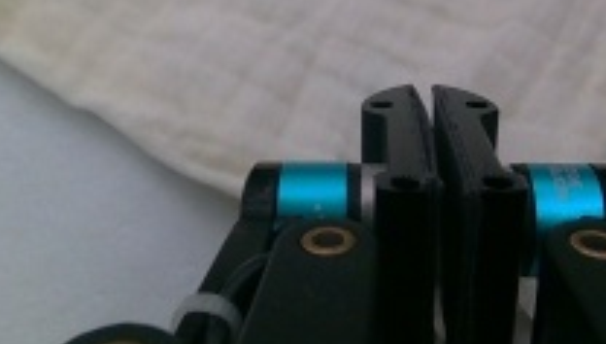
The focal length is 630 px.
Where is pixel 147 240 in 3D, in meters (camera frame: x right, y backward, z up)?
(-0.028, -0.122, -0.012)

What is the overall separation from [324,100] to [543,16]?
53mm

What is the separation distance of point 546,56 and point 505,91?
0.013 m

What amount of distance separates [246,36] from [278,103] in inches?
0.76

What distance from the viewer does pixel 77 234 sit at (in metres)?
0.124

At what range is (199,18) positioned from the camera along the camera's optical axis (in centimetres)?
14.3

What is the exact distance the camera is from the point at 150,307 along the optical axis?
11.6 centimetres

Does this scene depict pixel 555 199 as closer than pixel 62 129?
Yes

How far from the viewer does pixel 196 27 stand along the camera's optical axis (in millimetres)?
142

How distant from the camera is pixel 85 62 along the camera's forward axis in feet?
0.460

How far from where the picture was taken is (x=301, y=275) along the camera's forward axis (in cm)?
6.7

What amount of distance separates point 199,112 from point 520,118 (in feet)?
0.215

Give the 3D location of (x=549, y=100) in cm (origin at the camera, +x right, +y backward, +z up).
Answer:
(5.1, -12.5, 1.5)

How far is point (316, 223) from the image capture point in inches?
2.99

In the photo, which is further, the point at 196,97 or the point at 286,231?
the point at 196,97

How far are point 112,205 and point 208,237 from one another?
0.80 inches

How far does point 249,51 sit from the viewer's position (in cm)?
13.8

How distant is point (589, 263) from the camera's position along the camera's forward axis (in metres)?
0.066

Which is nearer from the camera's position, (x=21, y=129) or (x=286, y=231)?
(x=286, y=231)

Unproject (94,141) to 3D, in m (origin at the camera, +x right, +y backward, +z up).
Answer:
(-0.042, -0.132, 0.006)
